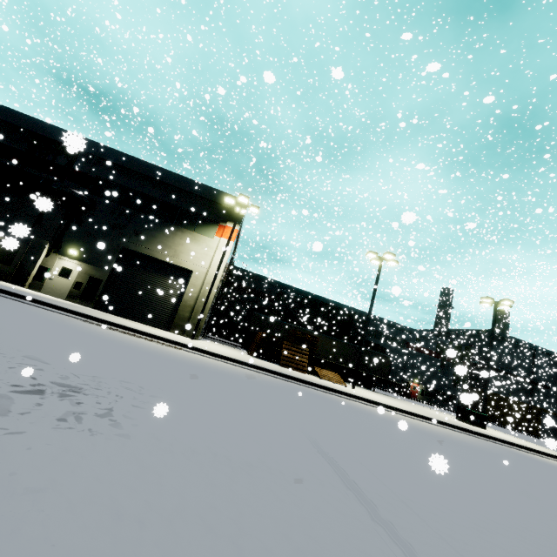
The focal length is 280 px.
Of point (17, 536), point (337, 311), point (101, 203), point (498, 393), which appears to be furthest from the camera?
point (498, 393)

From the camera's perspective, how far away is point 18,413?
2.67 metres

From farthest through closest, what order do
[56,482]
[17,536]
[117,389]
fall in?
[117,389] → [56,482] → [17,536]

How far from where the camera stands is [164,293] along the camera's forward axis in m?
19.5

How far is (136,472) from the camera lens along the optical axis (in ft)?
7.63

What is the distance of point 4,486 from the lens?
1.74 metres

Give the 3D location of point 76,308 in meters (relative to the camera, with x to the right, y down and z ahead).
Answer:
(-9.87, 1.46, 13.58)

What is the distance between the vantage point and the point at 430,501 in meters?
3.70

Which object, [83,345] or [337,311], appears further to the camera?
[337,311]

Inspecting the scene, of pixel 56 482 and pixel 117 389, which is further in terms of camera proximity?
pixel 117 389

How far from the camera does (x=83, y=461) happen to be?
2.23 metres

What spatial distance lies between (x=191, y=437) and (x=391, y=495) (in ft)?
8.55

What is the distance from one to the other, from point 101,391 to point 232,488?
2.57m

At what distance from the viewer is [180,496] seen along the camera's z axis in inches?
85.7

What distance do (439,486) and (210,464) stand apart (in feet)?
12.9

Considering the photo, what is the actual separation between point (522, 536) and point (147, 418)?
4.98 metres

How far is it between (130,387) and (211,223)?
1760 cm

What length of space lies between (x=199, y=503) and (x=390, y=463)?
4063 millimetres

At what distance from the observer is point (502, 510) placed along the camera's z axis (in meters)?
4.31

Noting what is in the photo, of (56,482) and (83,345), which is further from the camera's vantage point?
(83,345)

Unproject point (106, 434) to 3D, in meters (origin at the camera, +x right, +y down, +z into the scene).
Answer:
(-1.71, 1.56, 2.78)

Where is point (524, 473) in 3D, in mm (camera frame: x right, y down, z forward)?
(7304, 5804, 8273)

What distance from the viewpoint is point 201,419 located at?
4.09m
